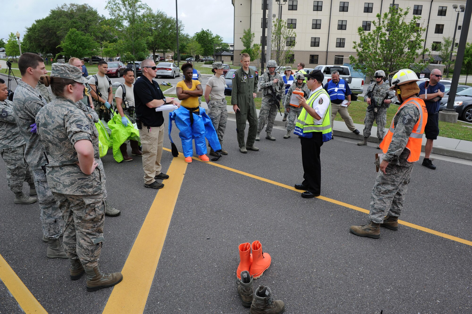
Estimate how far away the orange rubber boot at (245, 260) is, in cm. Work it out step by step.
Endpoints: (243, 243), (240, 278)
Actual size: about 34.0 cm
Size in pixels = sqrt((243 - 240)^2 + (278 - 243)^2) = 35 px
Focal length: about 310 px
Depth = focal length * actual size / size in pixels = 310 * 34.0 / 35 = 301.1 cm
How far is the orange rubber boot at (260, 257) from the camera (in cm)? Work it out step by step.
Endpoints: (258, 240), (256, 279)
Actual size: about 38.1 cm
Size in pixels = sqrt((258 - 256)^2 + (279 - 240)^2) = 39 px
Depth = focal length * actual size / size in pixels = 310 * 38.1 / 39 = 302.8 cm
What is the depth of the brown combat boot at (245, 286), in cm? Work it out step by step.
Endpoints: (245, 270), (245, 306)
Actual size: about 31.5 cm
Size in pixels = 306 - 270 = 36 px
Depth = focal length * actual size / size in pixels = 310 * 31.5 / 36 = 271.2 cm
